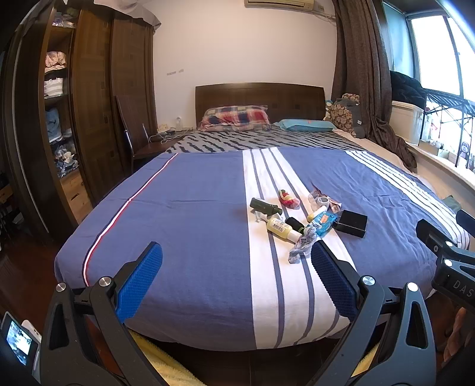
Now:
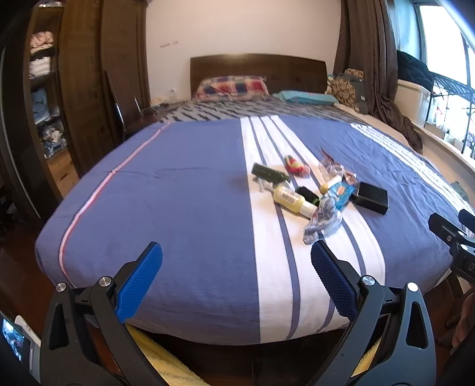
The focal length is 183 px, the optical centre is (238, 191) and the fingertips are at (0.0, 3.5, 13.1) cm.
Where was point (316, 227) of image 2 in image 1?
[298, 250]
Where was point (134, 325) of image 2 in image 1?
[143, 334]
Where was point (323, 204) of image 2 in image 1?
[306, 231]
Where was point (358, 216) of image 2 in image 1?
[338, 240]
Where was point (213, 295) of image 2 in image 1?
[217, 300]
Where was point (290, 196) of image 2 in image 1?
[280, 225]
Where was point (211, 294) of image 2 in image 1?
[216, 299]
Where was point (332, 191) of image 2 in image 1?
[316, 220]
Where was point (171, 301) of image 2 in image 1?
[184, 305]
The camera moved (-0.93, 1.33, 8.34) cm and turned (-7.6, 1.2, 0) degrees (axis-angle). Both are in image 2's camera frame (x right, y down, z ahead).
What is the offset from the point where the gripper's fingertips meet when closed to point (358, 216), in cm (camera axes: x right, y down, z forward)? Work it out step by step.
Same point in image 1: (338, 240)
Lens distortion: too large to triangulate
Estimated depth ≈ 27.9 cm
Right of the camera ≈ 21.9 cm
Down from the camera ≈ 4.5 cm
From the fingertips = (right, down, depth) - fingertips = (21.9, 4.5, 27.9) - (0.0, 3.5, 13.1) = (21.9, 1.0, 14.8) cm
If I closed now, would that point be between the fingertips? no
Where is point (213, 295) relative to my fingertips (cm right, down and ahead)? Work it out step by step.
Same point in image 1: (217, 300)
Lens distortion: too large to triangulate
Estimated depth ≈ 20.5 cm
Right of the camera ≈ -3.2 cm
Down from the camera ≈ 13.2 cm
From the fingertips = (right, down, depth) - fingertips = (-3.2, 13.2, 20.5) - (0.0, 3.5, 13.1) = (-3.2, 9.7, 7.4) cm
If I closed now, would that point be between the fingertips? no
